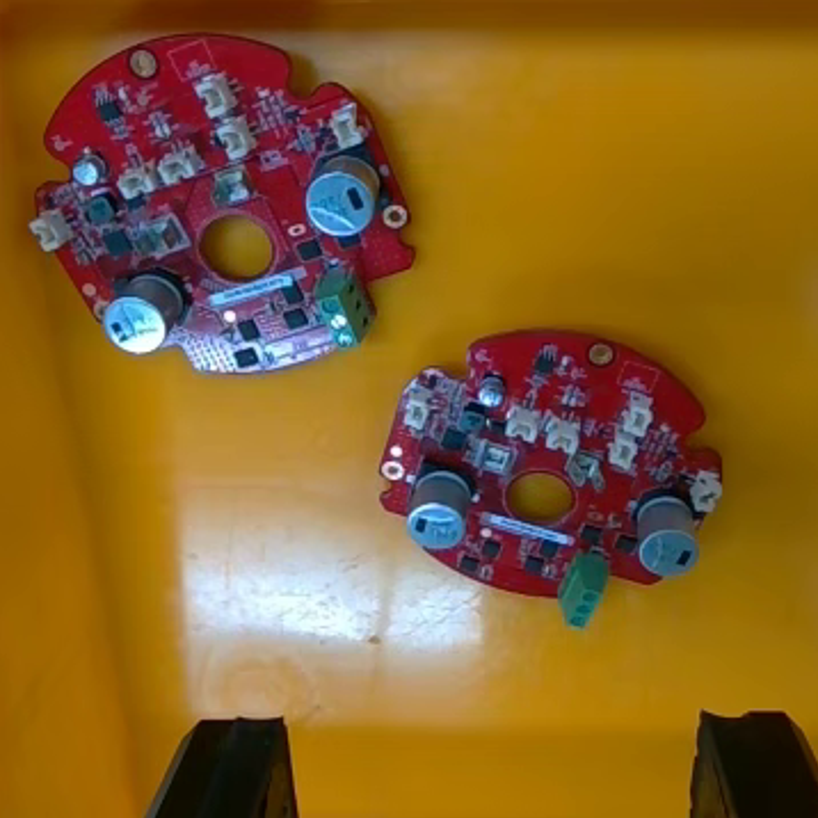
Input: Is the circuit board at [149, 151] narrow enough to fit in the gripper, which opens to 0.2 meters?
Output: yes
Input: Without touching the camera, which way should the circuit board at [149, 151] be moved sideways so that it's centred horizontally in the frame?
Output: right
